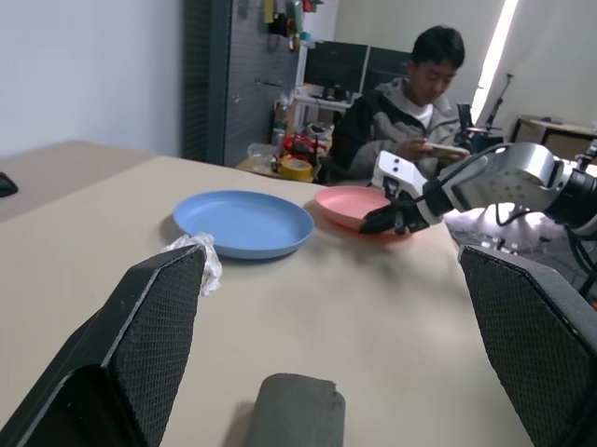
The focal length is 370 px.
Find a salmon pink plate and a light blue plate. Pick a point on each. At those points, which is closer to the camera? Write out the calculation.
Salmon pink plate: pixel (345, 205), depth ≈ 66.6 cm
Light blue plate: pixel (254, 225), depth ≈ 53.1 cm
Depths: 53.1 < 66.6
Answer: light blue plate
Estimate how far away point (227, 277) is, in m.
0.409
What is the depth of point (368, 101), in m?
1.330
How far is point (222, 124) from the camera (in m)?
1.143
